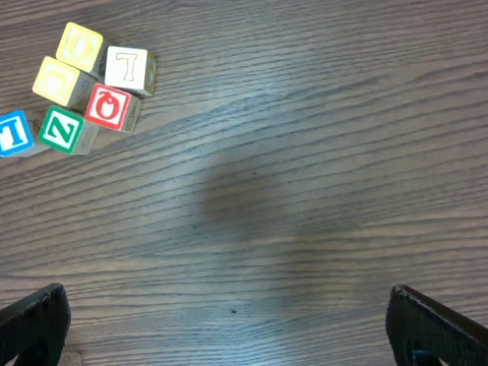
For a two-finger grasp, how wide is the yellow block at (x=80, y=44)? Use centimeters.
3.0cm
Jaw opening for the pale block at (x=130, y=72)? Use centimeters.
3.7cm
